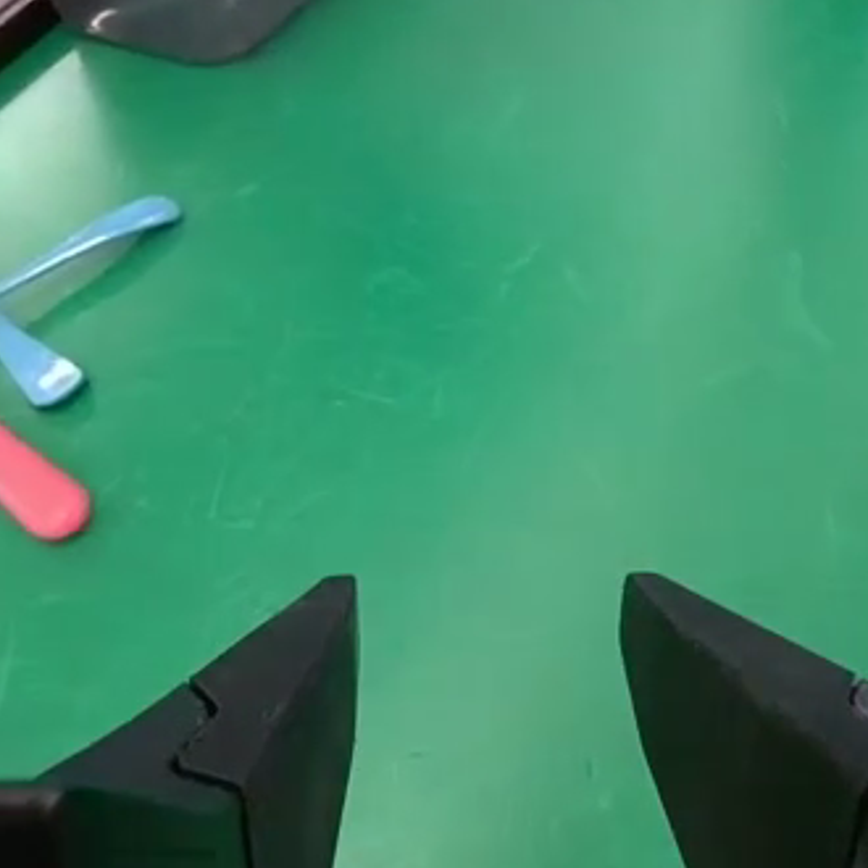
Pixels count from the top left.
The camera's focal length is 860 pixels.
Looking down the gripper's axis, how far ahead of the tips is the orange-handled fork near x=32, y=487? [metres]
0.148
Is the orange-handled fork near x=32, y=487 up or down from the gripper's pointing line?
down
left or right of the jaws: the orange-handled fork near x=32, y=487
left
